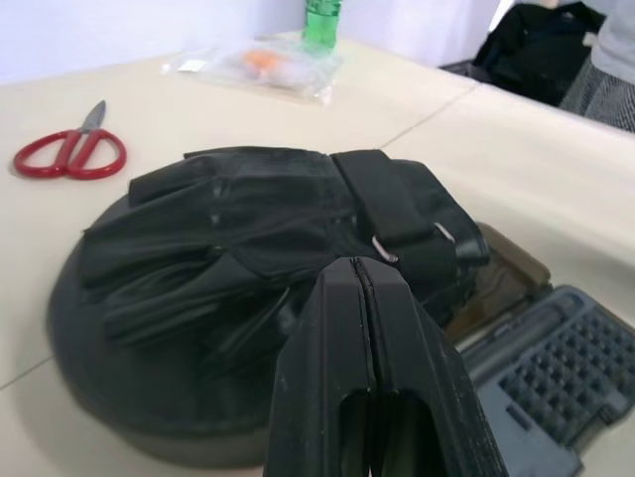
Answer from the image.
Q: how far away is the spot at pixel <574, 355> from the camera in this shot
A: ~9.8 inches
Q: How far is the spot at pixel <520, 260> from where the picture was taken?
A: ~12.5 inches
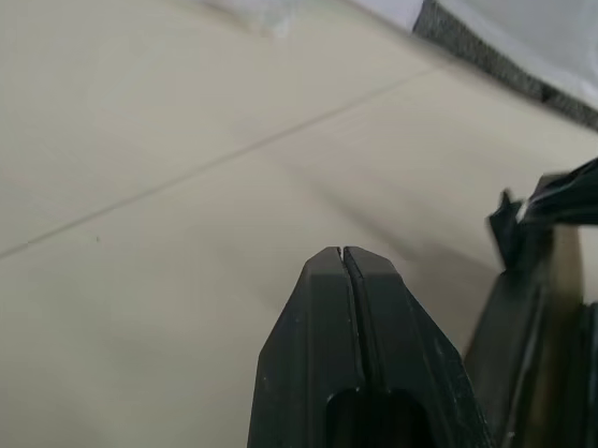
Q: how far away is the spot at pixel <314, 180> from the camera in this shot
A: ~10.8 inches
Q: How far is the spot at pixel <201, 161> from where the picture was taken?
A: ~10.1 inches
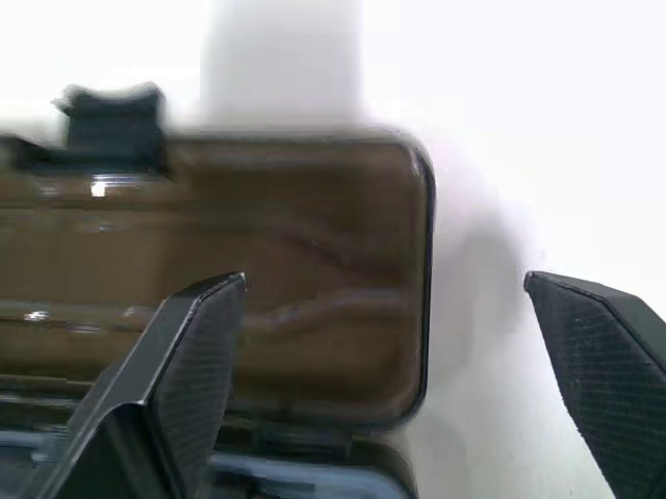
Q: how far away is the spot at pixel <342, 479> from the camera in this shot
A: ~4.1 inches
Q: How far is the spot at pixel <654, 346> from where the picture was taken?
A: ~2.4 inches
